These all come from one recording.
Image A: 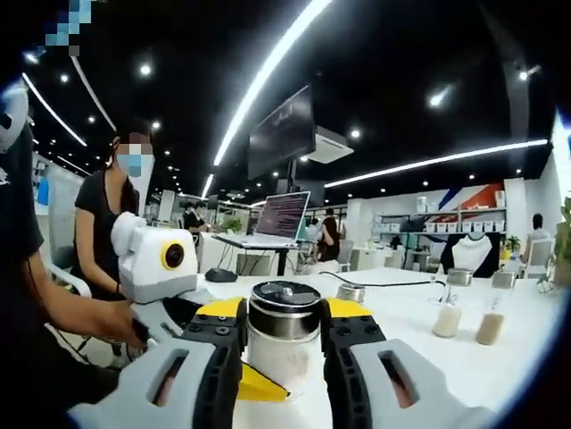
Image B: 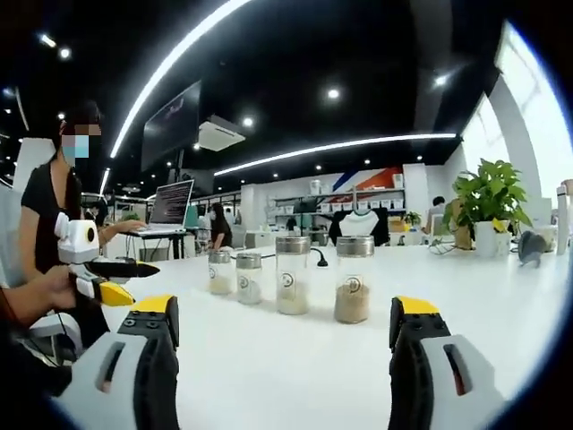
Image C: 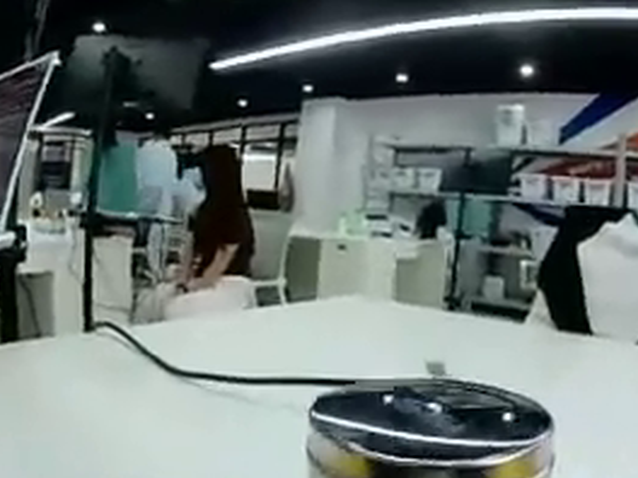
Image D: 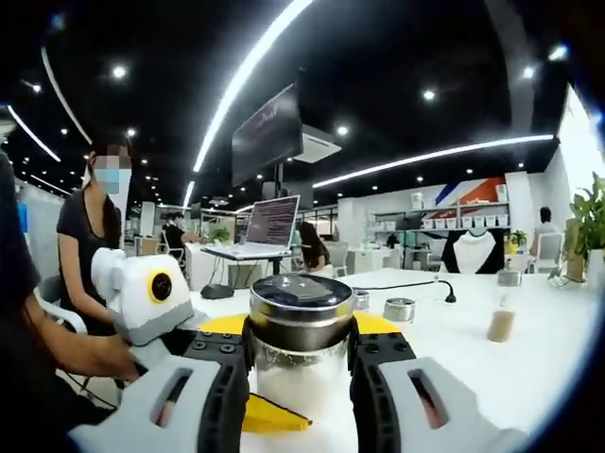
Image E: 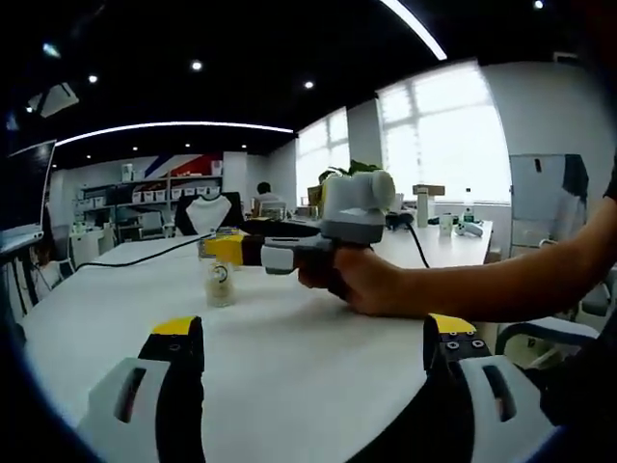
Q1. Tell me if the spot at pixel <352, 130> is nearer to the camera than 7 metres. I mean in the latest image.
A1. yes

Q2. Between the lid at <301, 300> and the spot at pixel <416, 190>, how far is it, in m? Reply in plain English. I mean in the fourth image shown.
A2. In the real scene, the spot at pixel <416, 190> and the lid at <301, 300> are separated by 5.93 metres, point to point.

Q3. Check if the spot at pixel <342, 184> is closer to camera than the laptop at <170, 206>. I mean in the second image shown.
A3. no

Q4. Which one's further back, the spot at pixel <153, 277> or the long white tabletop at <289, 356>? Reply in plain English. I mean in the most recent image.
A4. In terms of distance to the camera, between the spot at pixel <153, 277> and the long white tabletop at <289, 356> the larger belongs to the spot at pixel <153, 277>.

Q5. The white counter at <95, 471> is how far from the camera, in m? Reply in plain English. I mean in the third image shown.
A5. The white counter at <95, 471> appears at a camera distance of 0.29 metres.

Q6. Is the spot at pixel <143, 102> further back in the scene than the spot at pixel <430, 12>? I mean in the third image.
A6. no

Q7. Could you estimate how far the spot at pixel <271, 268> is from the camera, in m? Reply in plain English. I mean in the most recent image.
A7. The spot at pixel <271, 268> sits 0.19 metres from the camera.

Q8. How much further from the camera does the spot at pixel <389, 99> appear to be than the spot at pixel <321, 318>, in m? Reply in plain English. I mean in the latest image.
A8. From the viewpoint, the spot at pixel <389, 99> is farther than the spot at pixel <321, 318> by approximately 2.14 metres.

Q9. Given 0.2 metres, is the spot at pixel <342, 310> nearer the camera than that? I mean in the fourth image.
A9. yes

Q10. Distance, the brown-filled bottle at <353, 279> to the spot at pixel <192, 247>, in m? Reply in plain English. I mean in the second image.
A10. The brown-filled bottle at <353, 279> and the spot at pixel <192, 247> sit about 2.28 metres from each other.

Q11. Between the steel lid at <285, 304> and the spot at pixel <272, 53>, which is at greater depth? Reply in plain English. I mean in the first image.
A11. Of the steel lid at <285, 304> and the spot at pixel <272, 53>, the more distant from the viewpoint is the spot at pixel <272, 53>.

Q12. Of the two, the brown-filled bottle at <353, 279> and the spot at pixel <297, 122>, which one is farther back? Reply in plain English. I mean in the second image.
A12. Between the brown-filled bottle at <353, 279> and the spot at pixel <297, 122>, the object deeper in the scene is the spot at pixel <297, 122>.

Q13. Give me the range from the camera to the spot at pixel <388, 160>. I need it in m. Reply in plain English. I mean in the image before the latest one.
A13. The spot at pixel <388, 160> has a depth from the camera of 4.06 metres.

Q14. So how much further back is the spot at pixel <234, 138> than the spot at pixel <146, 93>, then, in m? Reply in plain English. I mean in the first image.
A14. The spot at pixel <234, 138> is farther from the camera than the spot at pixel <146, 93> by 1.68 metres.

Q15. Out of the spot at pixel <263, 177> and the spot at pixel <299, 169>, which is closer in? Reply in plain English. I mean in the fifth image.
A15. Between the spot at pixel <299, 169> and the spot at pixel <263, 177>, the nearer to the camera turns out to be the spot at pixel <299, 169>.

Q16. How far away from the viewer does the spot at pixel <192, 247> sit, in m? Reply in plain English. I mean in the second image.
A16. The spot at pixel <192, 247> has a depth from the camera of 2.11 metres.

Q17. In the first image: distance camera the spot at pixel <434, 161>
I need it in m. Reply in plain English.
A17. The depth of the spot at pixel <434, 161> is 2.69 metres.

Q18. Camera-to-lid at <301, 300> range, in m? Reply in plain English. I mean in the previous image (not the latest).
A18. From the look of it, the lid at <301, 300> is 0.09 metres from the camera.

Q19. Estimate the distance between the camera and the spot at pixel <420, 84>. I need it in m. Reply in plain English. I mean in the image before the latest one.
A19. From the lens, the spot at pixel <420, 84> is about 1.77 metres away.

